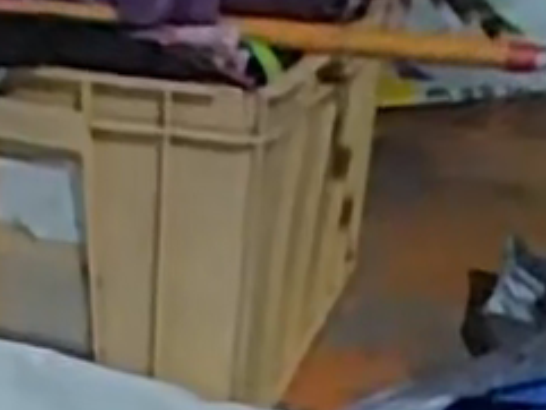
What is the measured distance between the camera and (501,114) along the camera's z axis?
7.549 ft

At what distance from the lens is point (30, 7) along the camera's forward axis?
1.307 meters

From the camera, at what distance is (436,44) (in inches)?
53.38

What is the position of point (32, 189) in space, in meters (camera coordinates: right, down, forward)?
(-0.211, -0.014, 1.292)

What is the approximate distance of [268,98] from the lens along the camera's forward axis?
123.3 centimetres

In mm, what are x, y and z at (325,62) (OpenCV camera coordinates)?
(44, -124, 1305)

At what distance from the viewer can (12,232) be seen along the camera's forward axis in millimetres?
1318

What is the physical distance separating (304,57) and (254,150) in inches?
3.55

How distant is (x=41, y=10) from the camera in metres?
1.307

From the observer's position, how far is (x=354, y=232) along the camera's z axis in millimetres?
1691

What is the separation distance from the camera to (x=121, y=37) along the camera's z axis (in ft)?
4.111

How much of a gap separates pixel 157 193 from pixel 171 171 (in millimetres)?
48

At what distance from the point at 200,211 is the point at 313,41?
7.67 inches

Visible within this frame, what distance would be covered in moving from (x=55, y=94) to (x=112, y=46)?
2.45 inches

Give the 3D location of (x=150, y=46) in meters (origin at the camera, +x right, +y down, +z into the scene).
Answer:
(-0.103, -0.133, 1.242)

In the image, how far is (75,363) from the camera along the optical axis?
1.325 metres
